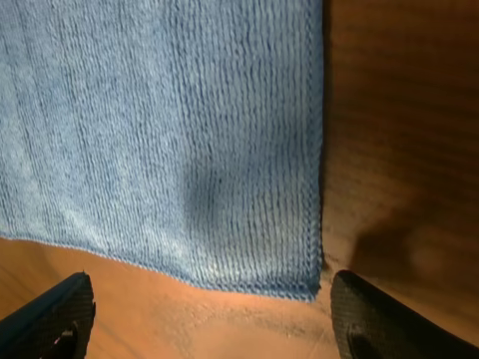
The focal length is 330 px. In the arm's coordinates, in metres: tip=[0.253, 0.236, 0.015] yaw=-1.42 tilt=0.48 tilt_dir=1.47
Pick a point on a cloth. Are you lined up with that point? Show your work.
Cloth: at (107, 120)
Where the gripper would land: (240, 255)
Gap right in the image ≈ -0.059 m
Gap up in the image ≈ 0.044 m
Image right, in the arm's axes = (cos(yaw), sin(yaw)) = (cos(-1.42), sin(-1.42)) = (0.150, -0.989)
Image up, in the arm's axes = (-sin(yaw), cos(yaw)) = (0.989, 0.150)
Move = gap right × image right + gap up × image up = -0.059 × (0.150, -0.989) + 0.044 × (0.989, 0.150) = (0.035, 0.065) m
Target = tip + move = (0.253, 0.236) + (0.035, 0.065) = (0.288, 0.301) m
Length of the move = √(0.035² + 0.065²) = 0.074 m
Lined up (within 0.02 m)? 0.074 ≥ 0.02, so no
